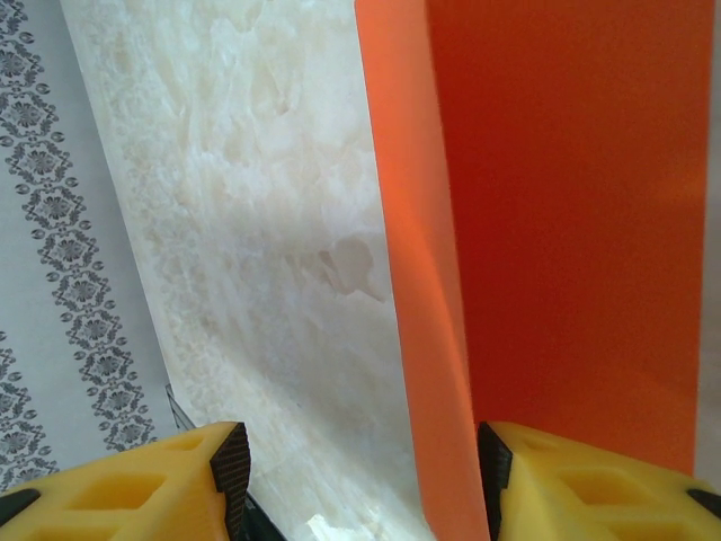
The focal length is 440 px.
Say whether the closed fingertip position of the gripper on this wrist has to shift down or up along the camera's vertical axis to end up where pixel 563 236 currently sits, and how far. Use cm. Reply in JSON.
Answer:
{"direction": "up", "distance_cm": 4.4}

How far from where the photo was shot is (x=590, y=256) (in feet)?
0.325

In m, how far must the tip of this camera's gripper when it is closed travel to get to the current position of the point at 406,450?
0.115

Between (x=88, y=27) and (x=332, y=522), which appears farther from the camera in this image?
(x=88, y=27)

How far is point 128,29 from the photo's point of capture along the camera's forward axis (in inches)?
13.65

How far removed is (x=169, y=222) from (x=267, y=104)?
0.243 m

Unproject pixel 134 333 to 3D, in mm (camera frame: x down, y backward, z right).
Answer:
(87, -666, -342)

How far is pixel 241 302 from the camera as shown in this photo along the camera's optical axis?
31.4cm

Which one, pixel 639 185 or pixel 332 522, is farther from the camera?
pixel 332 522

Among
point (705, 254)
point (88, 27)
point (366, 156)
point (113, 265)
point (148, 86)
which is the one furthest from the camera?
point (113, 265)

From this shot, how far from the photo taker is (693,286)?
0.300 feet

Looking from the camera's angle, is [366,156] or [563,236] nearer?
[563,236]

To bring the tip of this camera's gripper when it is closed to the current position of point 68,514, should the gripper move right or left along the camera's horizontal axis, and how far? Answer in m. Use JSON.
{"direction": "left", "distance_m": 0.041}

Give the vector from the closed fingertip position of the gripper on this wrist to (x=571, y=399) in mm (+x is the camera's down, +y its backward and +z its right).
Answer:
(-5, -15, 51)

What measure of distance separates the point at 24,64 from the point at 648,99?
2.309 ft

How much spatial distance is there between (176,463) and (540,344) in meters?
0.084

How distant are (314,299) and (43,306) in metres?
0.547

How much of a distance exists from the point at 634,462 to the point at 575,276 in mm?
43

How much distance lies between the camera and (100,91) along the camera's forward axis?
0.484 m

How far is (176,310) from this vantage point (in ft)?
1.616

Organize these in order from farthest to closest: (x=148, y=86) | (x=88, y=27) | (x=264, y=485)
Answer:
(x=88, y=27), (x=264, y=485), (x=148, y=86)

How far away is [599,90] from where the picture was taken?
9.0 centimetres

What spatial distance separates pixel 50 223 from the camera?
585 millimetres

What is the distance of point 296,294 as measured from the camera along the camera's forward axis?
9.47 inches

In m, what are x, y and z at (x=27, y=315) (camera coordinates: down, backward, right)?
(0.053, -0.583, -0.443)

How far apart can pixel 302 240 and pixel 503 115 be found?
5.35 inches

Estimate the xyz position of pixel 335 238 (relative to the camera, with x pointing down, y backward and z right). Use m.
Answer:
(-0.016, -0.195, -0.011)
